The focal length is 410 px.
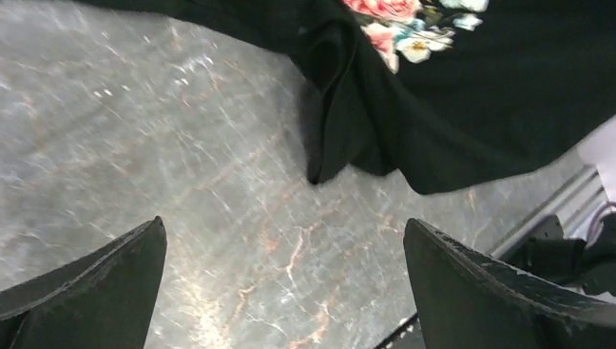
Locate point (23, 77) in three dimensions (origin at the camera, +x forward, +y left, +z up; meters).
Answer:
(0.262, 0.188, 0.064)

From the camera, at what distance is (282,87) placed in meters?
0.38

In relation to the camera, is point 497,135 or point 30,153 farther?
point 497,135

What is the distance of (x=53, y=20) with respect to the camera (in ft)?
0.91

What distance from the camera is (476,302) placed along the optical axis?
93mm

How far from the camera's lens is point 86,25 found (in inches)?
11.43

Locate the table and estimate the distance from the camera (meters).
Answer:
(119, 156), 0.289 meters

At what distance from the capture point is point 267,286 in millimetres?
337

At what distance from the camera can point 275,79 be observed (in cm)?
38.0

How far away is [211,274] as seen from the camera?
31.1 centimetres

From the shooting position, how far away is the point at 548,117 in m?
0.34

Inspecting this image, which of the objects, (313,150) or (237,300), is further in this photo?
(313,150)

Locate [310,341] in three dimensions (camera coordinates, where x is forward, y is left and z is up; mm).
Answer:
(352, -2, -144)

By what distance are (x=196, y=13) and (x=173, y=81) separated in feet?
0.21

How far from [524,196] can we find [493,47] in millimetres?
311

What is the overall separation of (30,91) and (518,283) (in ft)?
0.98

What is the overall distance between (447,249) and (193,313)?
0.24 metres

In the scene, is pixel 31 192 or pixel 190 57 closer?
pixel 31 192
